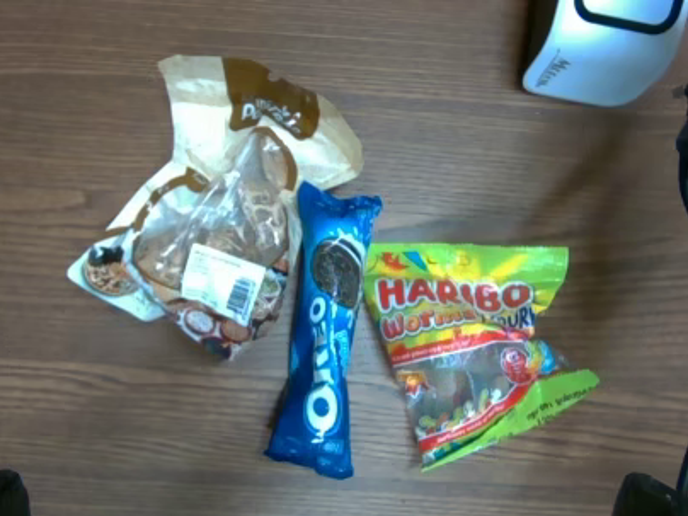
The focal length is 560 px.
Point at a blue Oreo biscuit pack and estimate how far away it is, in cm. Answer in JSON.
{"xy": [312, 441], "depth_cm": 35.7}
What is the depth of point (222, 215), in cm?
36.4
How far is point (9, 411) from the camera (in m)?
0.39
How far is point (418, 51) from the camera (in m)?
0.42
